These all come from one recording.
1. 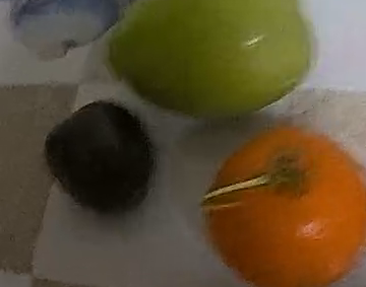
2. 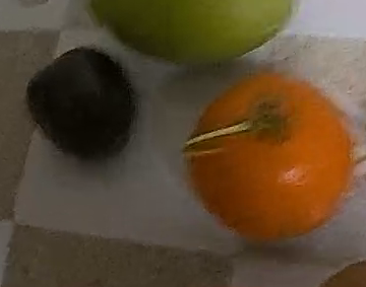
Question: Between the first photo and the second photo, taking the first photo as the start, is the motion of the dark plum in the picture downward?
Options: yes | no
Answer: no

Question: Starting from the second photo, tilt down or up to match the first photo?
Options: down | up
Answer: up

